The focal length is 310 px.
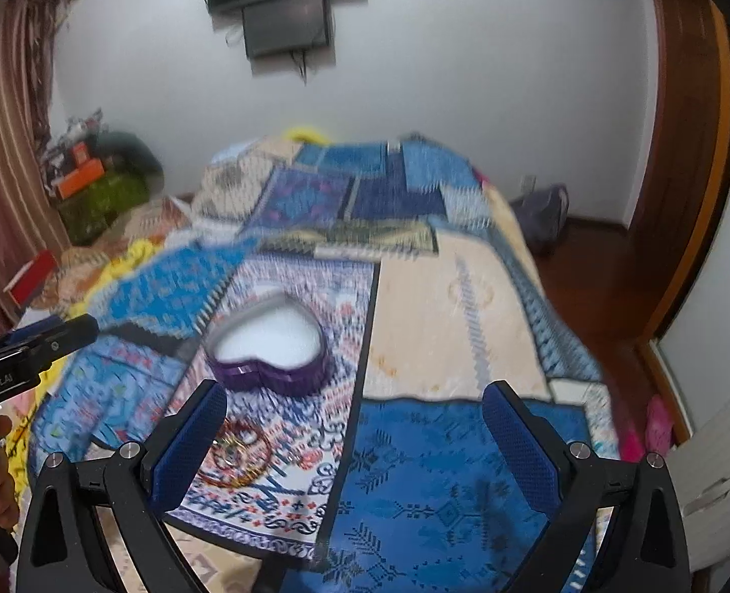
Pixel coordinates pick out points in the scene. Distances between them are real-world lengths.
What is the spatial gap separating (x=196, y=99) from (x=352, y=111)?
0.837m

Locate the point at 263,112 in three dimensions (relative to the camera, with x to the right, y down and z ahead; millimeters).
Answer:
(-495, -924, 1302)

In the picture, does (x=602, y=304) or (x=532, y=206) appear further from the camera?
(x=532, y=206)

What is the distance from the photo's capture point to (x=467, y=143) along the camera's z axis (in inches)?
54.65

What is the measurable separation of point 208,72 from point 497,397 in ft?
5.808

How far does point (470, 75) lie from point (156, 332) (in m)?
1.580

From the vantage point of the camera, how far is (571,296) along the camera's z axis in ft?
3.859

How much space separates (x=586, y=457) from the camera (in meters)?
0.060

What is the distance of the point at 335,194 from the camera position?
65.2cm

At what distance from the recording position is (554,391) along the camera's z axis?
228 millimetres

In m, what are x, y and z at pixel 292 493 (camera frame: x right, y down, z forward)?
(-0.042, 0.119, 0.158)

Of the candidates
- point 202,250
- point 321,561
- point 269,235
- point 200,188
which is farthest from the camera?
point 200,188

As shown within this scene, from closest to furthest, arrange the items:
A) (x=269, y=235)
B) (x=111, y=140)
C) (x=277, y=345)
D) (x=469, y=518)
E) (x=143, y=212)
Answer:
(x=469, y=518), (x=277, y=345), (x=269, y=235), (x=143, y=212), (x=111, y=140)

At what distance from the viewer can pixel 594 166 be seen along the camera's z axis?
4.463ft

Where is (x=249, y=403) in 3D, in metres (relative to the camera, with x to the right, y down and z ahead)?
(-0.090, 0.084, 0.222)

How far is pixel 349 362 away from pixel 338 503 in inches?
4.99

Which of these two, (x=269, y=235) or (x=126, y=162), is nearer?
(x=269, y=235)

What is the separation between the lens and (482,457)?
173mm

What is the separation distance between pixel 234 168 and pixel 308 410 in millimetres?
674

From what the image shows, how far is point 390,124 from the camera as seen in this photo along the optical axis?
4.437ft

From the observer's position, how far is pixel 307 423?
20.7 cm

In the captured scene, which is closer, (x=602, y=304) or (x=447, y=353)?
(x=447, y=353)

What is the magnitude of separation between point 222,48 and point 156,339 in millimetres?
1568
